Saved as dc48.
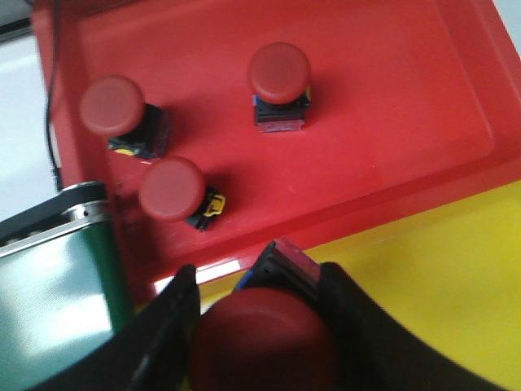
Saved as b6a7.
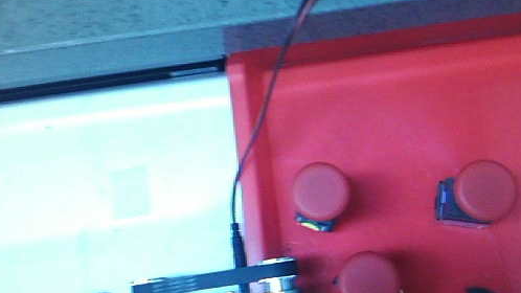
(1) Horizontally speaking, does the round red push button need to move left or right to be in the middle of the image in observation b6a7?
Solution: Left.
